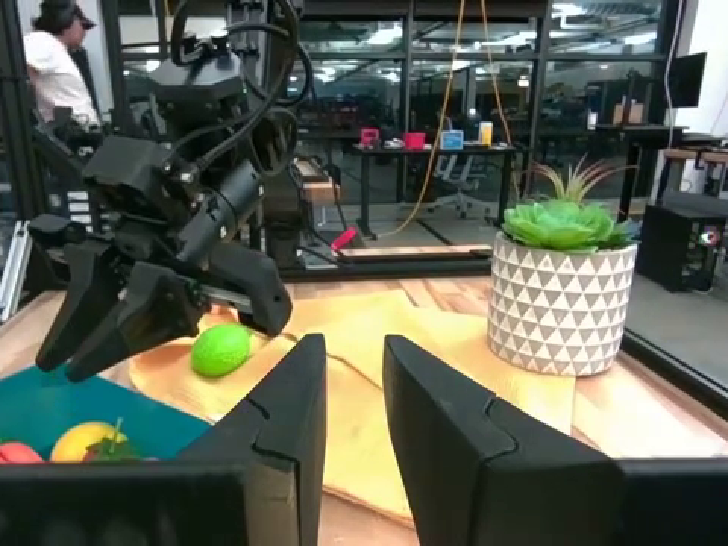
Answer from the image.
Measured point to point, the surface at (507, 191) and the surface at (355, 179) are 1477 millimeters apart.
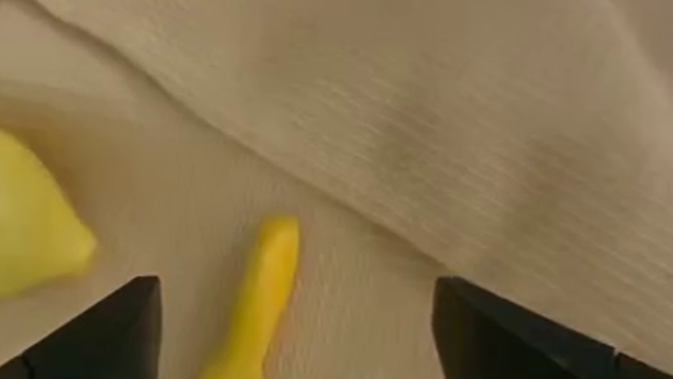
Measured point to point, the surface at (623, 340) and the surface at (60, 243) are 130 millimeters apart.
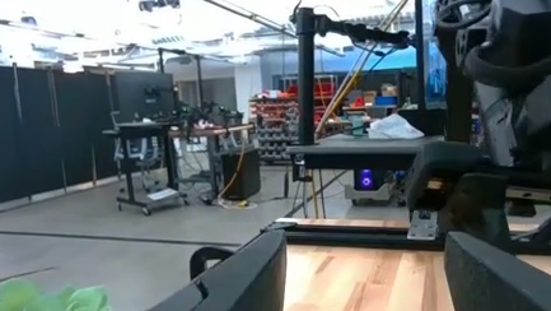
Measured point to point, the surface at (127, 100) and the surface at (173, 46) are 1322 millimeters apart.
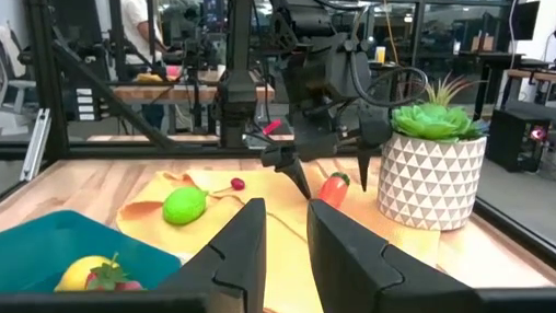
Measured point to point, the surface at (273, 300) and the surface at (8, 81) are 3908 millimeters apart.
